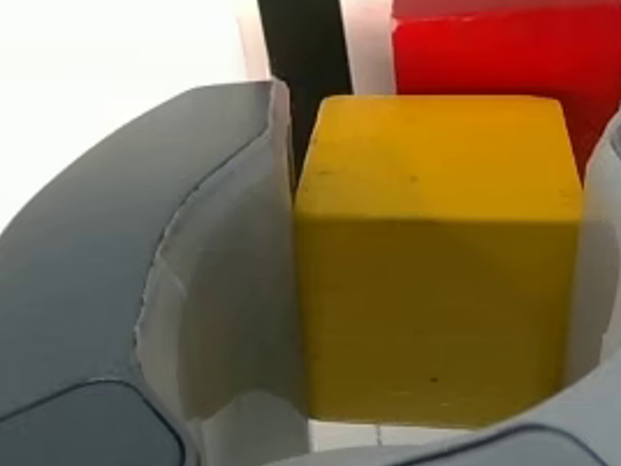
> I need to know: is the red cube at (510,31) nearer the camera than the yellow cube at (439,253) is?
no
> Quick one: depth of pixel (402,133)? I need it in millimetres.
143 mm
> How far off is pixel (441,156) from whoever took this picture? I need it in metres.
0.135 m
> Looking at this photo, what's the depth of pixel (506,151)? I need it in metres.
0.136 m
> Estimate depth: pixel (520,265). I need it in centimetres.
12.3 cm
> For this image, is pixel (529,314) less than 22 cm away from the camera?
yes
